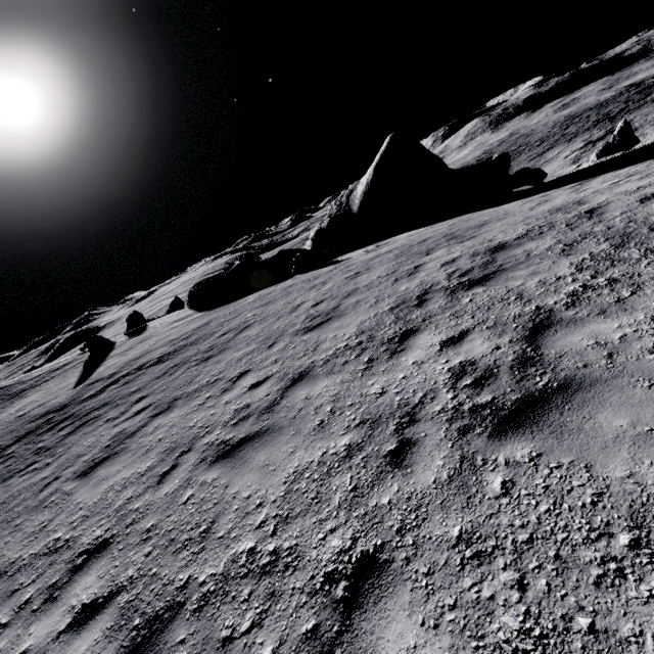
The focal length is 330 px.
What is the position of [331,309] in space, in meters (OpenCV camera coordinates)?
(0.13, -0.52, 9.45)

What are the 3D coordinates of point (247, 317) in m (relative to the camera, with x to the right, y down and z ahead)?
(-3.17, -0.39, 13.09)

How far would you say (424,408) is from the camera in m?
4.15

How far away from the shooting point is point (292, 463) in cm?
434

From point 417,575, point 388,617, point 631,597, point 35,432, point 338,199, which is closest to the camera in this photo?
point 631,597

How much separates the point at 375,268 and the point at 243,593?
9.99 meters

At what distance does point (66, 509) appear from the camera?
598cm

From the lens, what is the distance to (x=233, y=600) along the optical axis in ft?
10.00

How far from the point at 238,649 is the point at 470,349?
13.9 feet

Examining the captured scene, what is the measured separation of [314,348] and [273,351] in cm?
155

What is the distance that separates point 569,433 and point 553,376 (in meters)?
0.85

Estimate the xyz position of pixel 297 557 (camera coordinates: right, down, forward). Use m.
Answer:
(-0.28, 2.21, 3.14)

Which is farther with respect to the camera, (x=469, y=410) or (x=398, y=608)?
(x=469, y=410)

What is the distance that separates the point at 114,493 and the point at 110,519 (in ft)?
2.43

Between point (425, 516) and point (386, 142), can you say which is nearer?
point (425, 516)

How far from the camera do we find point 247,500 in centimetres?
411

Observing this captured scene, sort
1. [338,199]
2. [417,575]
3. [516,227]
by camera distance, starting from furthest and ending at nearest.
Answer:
[338,199] > [516,227] > [417,575]

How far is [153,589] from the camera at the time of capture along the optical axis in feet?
11.7

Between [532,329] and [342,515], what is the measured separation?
357 cm

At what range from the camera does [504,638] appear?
2045mm

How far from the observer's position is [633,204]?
6.94 m

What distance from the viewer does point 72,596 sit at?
402 centimetres

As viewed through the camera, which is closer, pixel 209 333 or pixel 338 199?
pixel 209 333
